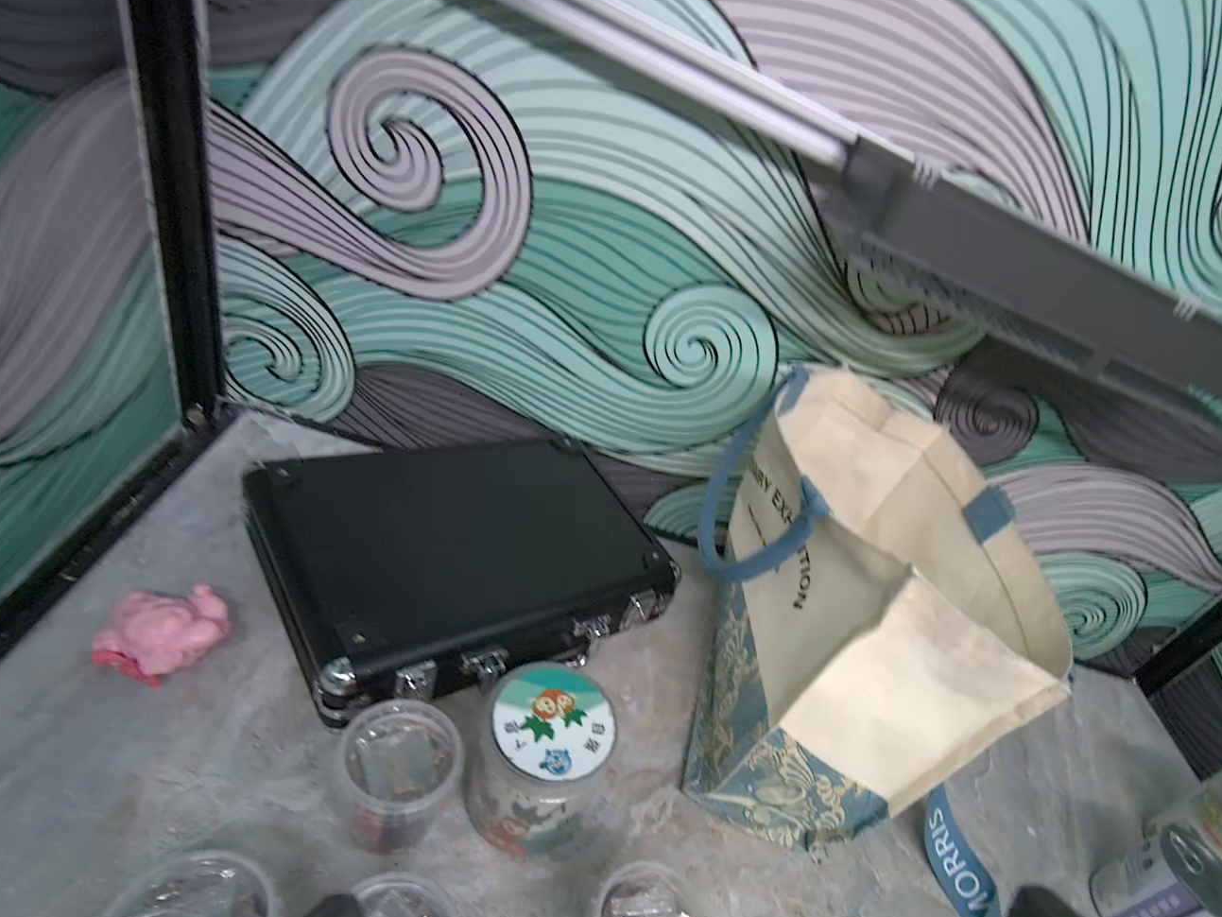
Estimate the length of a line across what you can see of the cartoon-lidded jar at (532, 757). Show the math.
True span ~ 7.6 cm
Edge pixels: (474, 737), (601, 782)
Span in the image = sqrt((601 - 474)**2 + (782 - 737)**2) = 135 px
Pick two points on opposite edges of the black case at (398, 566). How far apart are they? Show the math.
True span ~ 27.2 cm
Edge pixels: (277, 602), (622, 502)
Span in the image = sqrt((622 - 277)**2 + (602 - 502)**2) = 359 px
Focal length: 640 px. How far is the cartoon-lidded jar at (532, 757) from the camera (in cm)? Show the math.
Distance = focal length * true span / span in the image = 640 * 7.6 / 135 = 36.0 cm
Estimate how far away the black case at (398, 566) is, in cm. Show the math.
Distance = focal length * true span / span in the image = 640 * 27.2 / 359 = 48.5 cm
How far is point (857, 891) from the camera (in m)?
0.478
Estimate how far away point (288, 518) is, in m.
0.439
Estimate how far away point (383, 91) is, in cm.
48.7
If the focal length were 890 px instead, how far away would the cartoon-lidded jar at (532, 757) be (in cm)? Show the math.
Distance = focal length * true span / span in the image = 890 * 7.6 / 135 = 50.1 cm
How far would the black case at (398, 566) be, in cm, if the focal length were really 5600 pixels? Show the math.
Distance = focal length * true span / span in the image = 5600 * 27.2 / 359 = 424.3 cm
